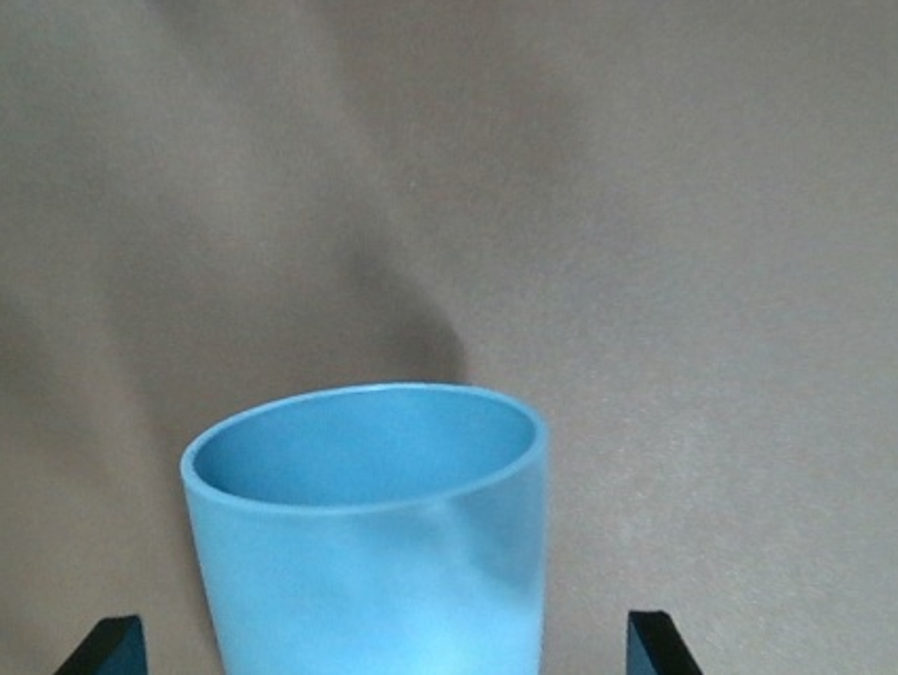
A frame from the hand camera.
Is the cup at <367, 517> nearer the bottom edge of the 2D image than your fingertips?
No.
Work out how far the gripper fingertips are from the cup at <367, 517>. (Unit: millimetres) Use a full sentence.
The distance separating the cup at <367, 517> from the fingertips is 40 mm.
